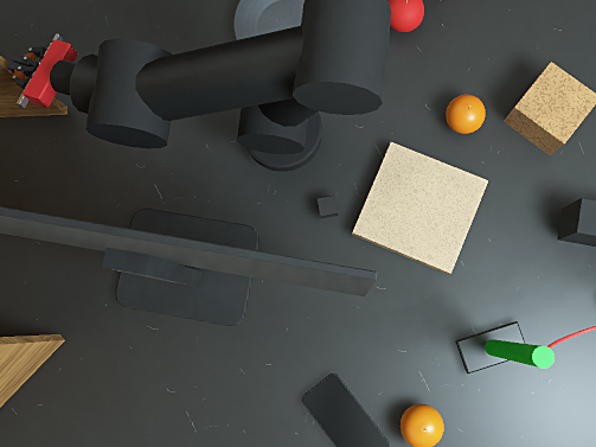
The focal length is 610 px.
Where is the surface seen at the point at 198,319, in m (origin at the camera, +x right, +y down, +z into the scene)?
(-0.163, 0.158, 0.999)

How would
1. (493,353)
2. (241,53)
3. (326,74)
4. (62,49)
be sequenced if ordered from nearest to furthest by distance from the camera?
(326,74) → (241,53) → (62,49) → (493,353)

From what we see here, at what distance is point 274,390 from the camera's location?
38.63 inches

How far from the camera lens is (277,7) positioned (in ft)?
3.547

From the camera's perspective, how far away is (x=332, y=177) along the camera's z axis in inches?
40.52

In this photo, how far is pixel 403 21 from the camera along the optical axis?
1011mm

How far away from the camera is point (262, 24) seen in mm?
1079

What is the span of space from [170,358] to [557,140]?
0.714 metres

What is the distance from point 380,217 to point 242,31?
1.333 ft

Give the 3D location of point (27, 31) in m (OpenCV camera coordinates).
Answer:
(-0.484, -0.344, 1.116)

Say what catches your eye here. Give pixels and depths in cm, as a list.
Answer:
- phone [345, 422]: 95.6 cm
- box [420, 208]: 98.1 cm

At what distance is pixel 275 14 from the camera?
3.541ft

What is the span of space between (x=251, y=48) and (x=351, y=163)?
366mm

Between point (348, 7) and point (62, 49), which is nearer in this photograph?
point (348, 7)

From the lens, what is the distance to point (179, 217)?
3.377ft

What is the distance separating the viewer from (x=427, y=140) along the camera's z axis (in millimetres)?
1026

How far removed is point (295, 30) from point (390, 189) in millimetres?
369

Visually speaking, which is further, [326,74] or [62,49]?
[62,49]
